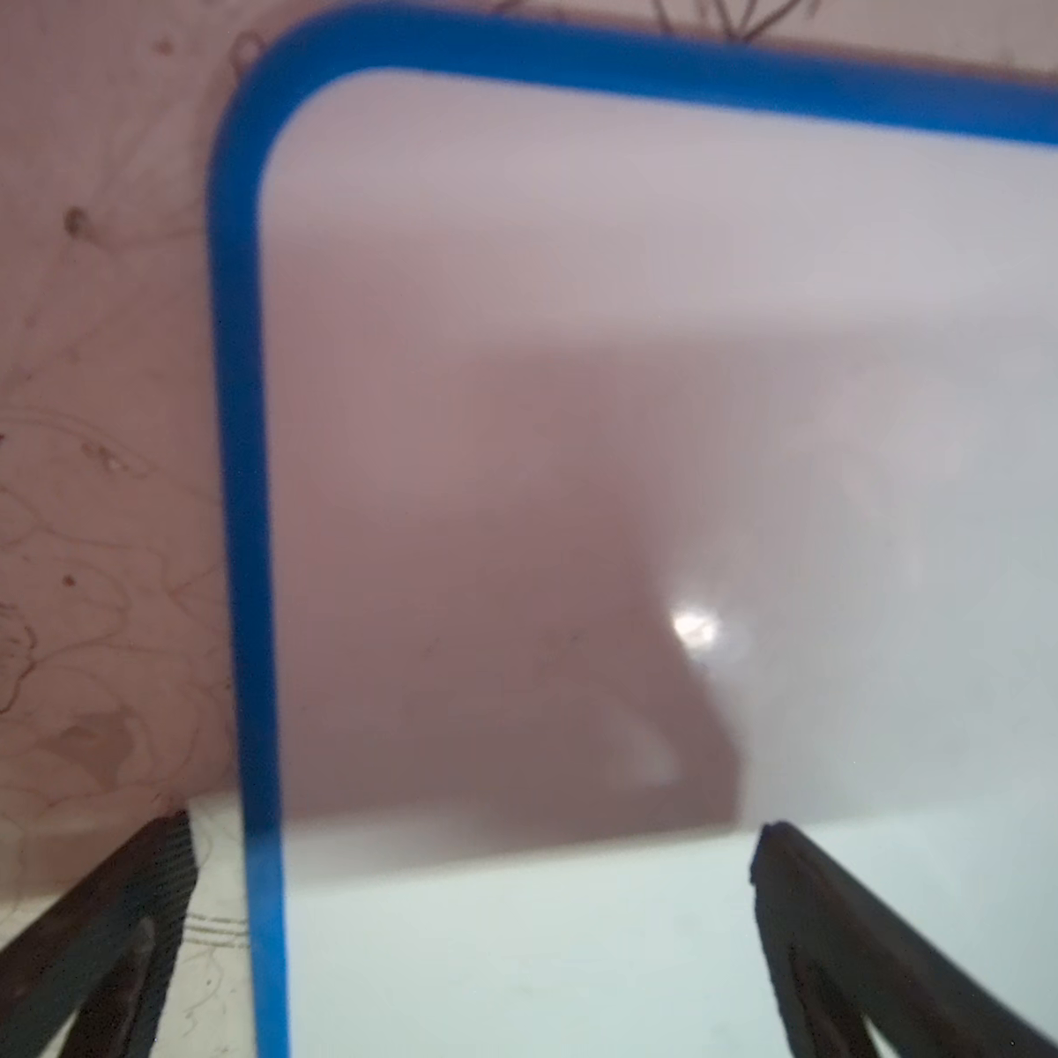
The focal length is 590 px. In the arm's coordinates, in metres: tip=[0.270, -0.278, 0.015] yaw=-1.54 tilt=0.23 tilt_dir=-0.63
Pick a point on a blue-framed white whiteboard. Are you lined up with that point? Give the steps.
Blue-framed white whiteboard: at (360, 38)
Spot straight below the gripper: (473, 827)
Offset right in the picture ≈ -0.012 m
Offset up in the picture ≈ 0.104 m
Picture right, in the arm's axes = (cos(yaw), sin(yaw)) = (cos(-1.54), sin(-1.54)) = (0.031, -1.000)
Picture up, in the arm's axes = (-sin(yaw), cos(yaw)) = (1.000, 0.031)
Move = offset right × picture right + offset up × picture up = -0.012 × (0.031, -1.000) + 0.104 × (1.000, 0.031) = (0.104, 0.015) m
Goal = tip + move = (0.270, -0.278) + (0.104, 0.015) = (0.374, -0.263) m
Distance to move = √(0.104² + 0.015²) = 0.105 m
Lined up (within 0.02 m)? 0.105 ≥ 0.02, so no
